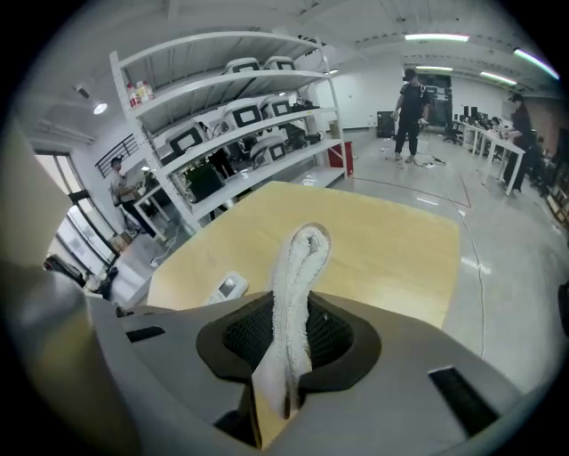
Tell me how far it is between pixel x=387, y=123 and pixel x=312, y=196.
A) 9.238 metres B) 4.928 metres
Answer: B) 4.928 metres
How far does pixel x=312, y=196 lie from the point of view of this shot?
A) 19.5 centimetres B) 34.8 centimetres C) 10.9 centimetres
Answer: B) 34.8 centimetres
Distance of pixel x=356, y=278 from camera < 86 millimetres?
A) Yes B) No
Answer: B) No
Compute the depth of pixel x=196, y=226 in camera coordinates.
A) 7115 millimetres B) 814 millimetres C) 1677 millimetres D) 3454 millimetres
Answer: B) 814 millimetres
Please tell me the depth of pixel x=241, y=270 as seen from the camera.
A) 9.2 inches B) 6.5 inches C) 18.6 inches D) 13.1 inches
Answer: A) 9.2 inches
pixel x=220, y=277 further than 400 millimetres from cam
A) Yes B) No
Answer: B) No
